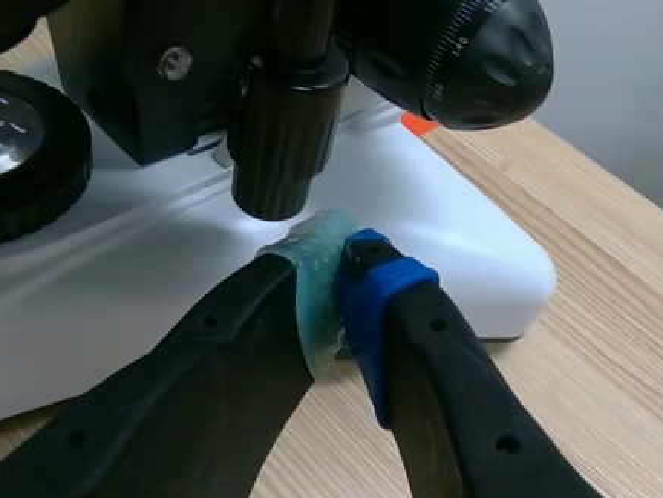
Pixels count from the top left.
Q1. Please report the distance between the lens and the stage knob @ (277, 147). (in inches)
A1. 6 in

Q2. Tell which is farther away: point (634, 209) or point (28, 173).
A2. point (634, 209)

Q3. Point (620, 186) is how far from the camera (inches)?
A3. 15 in

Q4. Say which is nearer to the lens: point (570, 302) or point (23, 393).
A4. point (23, 393)

